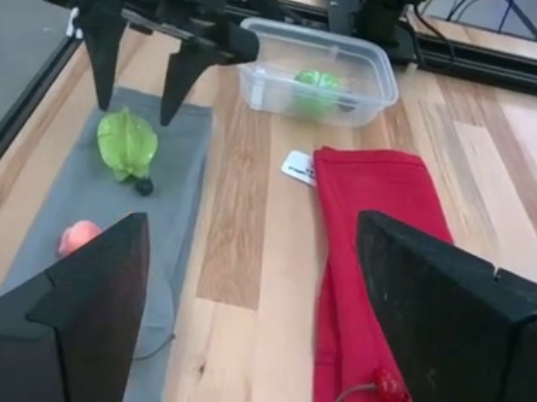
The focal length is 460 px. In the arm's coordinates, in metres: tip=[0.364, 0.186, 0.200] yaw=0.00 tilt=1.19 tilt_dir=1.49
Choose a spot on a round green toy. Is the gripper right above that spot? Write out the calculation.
Round green toy: at (128, 139)
Spot straight below the gripper: below the picture
Error right in the picture ≈ -0.046 m
Error up in the picture ≈ 0.213 m
Picture right, in the arm's axes = (cos(yaw), sin(yaw)) = (cos(0.00), sin(0.00)) = (1.000, 0.000)
Picture up, in the arm's axes = (-sin(yaw), cos(yaw)) = (0.000, 1.000)
Move = error right * picture right + error up * picture up = -0.046 * (1.000, 0.000) + 0.213 * (0.000, 1.000) = (-0.046, 0.213) m
Goal = tip + move = (0.364, 0.186) + (-0.046, 0.213) = (0.318, 0.399) m
Length of the move = sqrt((-0.046)^2 + 0.213^2) = 0.218 m
Lined up (within 0.02 m)? 0.218 >= 0.02, so no
